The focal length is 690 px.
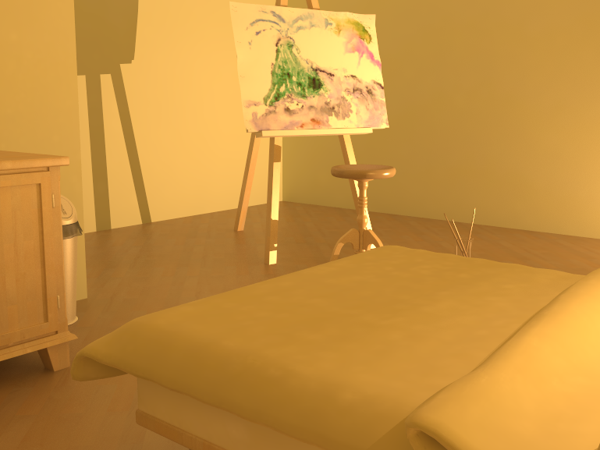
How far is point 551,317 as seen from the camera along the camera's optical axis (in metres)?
1.33

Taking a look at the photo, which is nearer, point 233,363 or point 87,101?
point 233,363

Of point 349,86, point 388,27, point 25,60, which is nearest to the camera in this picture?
point 25,60

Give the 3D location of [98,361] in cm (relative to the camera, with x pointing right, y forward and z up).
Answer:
(-43, 148, -29)

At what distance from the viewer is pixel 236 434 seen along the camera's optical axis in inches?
53.9

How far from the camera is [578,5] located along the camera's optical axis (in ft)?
14.7

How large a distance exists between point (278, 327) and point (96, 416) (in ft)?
2.72

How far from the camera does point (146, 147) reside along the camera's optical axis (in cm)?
508

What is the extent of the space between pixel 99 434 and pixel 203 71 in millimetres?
3961

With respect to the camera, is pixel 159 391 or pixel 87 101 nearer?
pixel 159 391

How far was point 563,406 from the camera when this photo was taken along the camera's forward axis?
1093 mm

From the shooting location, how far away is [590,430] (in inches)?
40.3

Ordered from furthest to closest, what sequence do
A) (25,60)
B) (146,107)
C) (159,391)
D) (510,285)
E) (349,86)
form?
(146,107) → (349,86) → (25,60) → (510,285) → (159,391)

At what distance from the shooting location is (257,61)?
12.5 ft

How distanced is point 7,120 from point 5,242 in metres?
0.86

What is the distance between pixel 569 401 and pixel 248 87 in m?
2.93

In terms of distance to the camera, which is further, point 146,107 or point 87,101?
point 146,107

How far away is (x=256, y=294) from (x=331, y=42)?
8.98ft

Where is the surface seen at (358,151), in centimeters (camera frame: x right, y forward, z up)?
(49, 574, 61)

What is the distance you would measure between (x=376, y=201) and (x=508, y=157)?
1.18 metres

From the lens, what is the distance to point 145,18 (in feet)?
16.2

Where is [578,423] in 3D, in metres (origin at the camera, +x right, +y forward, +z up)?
(0.41, 1.04, -0.29)

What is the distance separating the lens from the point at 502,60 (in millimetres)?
4860
